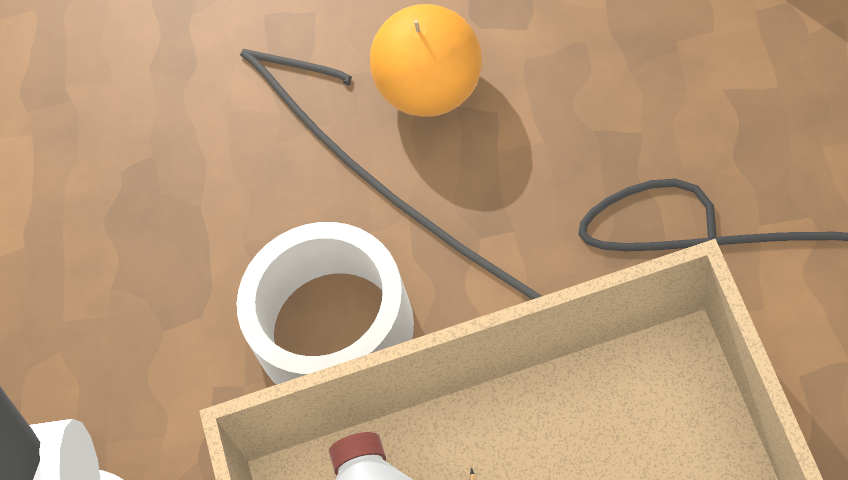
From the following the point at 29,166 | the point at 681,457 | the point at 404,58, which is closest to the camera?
the point at 681,457

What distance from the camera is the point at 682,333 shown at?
0.90 meters

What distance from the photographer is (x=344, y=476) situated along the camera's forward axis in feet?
2.73

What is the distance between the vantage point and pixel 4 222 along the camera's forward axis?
100.4cm

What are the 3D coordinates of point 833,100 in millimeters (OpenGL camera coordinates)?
(257, 88, -957)

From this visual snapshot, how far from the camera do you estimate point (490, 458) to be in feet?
2.88

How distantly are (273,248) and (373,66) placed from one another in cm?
13.8

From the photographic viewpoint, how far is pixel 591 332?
883 millimetres

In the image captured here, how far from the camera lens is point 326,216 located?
3.186 feet

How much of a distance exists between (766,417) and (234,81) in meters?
0.43

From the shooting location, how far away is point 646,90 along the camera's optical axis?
0.98m

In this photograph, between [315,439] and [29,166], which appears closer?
[315,439]

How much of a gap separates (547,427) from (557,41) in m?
0.27

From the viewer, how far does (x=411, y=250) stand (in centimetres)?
95.1

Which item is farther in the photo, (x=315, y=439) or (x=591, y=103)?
(x=591, y=103)

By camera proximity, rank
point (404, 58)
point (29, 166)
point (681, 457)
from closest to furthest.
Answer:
point (681, 457) < point (404, 58) < point (29, 166)

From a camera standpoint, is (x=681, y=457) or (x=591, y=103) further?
(x=591, y=103)

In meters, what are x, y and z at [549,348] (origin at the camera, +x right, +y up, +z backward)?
(0.073, -0.063, -0.886)

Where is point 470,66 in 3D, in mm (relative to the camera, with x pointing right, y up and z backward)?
(29, 108, -953)

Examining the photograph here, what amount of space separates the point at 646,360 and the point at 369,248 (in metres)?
0.17

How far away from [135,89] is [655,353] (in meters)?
0.40

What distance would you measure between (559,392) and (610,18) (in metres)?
0.27

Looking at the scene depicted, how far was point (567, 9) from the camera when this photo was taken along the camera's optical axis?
1.02 m
